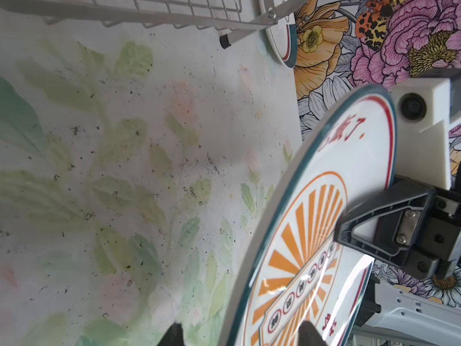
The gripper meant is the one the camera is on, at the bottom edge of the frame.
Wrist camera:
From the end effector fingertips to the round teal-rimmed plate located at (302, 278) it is 0.059 m.
